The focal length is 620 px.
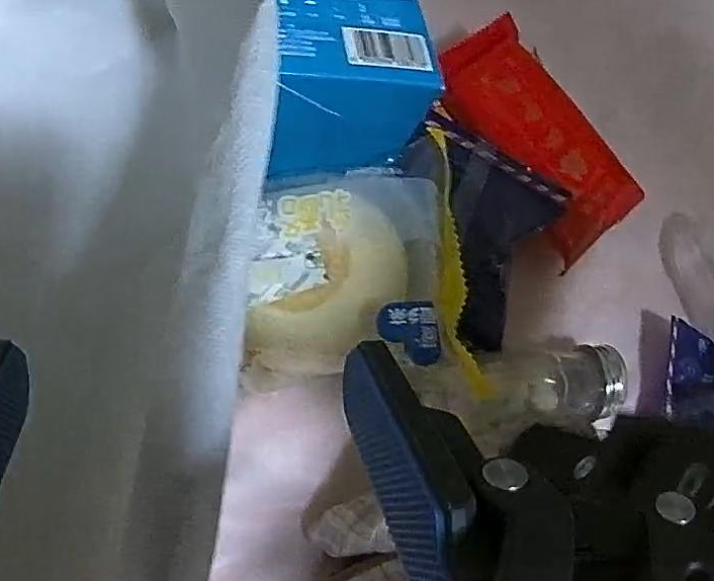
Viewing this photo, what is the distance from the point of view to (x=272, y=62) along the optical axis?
14.8 centimetres

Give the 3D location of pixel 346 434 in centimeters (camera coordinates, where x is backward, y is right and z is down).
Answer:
(-21.9, -0.2, 5.1)

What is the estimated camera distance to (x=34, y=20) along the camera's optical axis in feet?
0.765

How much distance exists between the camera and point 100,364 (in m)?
0.198

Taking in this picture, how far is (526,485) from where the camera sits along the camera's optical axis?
8.4cm

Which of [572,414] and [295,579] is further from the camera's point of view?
[572,414]

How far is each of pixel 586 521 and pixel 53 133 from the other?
0.227m

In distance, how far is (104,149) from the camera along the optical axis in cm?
22.3

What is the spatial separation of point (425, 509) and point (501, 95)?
219 millimetres

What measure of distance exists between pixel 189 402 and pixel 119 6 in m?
0.207

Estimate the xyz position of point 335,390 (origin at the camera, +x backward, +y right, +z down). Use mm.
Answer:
(-223, -7, 36)

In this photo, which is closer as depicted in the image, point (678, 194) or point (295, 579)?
point (295, 579)

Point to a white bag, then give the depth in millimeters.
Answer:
(16,139), 215 millimeters

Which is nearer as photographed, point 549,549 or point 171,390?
point 549,549

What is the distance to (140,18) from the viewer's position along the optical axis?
24.6 centimetres

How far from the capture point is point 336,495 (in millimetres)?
211

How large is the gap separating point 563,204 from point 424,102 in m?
0.086

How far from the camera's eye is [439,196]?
8.55 inches
